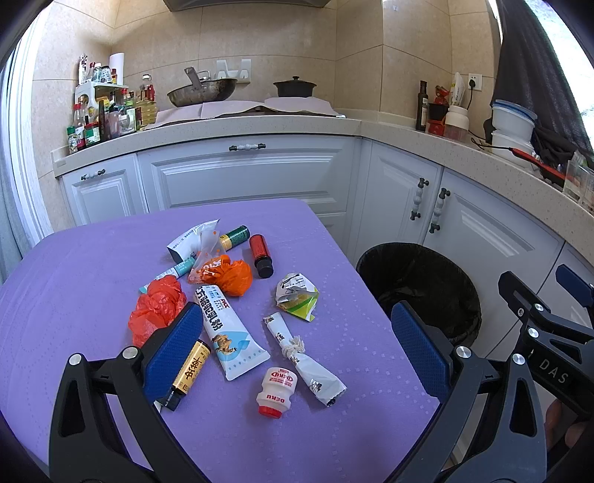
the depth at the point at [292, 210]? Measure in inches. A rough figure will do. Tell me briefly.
Seen from the camera, the point at [292, 210] lies at a depth of 18 inches.
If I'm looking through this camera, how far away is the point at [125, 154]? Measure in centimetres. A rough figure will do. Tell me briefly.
The estimated depth of the point at [125, 154] from the camera is 56 centimetres.
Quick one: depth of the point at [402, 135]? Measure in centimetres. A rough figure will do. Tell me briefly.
The point at [402, 135] is at a depth of 52 centimetres.
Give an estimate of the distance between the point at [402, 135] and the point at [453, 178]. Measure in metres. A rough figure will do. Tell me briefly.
The distance of the point at [402, 135] from the point at [453, 178] is about 0.19 metres.
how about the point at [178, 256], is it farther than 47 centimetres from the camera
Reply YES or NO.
NO
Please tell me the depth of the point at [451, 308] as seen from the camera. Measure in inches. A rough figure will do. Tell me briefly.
In this image, the depth of the point at [451, 308] is roughly 16 inches.
